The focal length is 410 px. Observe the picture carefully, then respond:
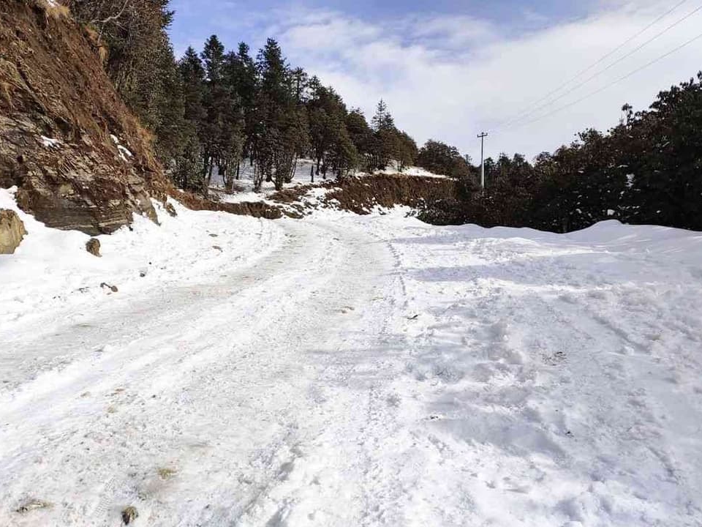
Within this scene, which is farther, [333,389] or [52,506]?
[333,389]

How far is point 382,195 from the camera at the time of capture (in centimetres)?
5560

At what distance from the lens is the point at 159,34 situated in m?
18.5

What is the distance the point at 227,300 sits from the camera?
6876mm

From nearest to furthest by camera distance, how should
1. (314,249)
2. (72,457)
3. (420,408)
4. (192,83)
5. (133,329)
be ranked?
(72,457) < (420,408) < (133,329) < (314,249) < (192,83)

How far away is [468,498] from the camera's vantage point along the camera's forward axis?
8.26 feet

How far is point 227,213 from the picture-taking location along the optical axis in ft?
80.0

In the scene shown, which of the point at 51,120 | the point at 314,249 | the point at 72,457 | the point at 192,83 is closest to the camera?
the point at 72,457

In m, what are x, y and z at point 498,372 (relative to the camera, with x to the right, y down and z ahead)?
(1.50, 1.11, 4.18)

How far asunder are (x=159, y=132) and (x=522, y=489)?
27.6 m

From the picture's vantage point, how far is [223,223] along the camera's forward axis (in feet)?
59.1

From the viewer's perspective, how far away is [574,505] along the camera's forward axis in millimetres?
2483

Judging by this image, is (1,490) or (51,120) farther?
(51,120)

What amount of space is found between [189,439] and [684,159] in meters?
19.3

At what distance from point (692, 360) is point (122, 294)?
8001mm

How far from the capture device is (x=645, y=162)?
18.1 m

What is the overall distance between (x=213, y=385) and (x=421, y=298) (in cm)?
407

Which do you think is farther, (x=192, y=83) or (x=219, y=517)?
(x=192, y=83)

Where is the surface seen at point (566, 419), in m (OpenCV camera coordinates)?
(1.75, 1.27, 3.34)

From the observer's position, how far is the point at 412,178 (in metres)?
63.5

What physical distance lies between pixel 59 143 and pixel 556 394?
11.6 m

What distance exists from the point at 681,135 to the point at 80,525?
19.8 meters

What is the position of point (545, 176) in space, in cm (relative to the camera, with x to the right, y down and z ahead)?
(1200, -537, 2543)
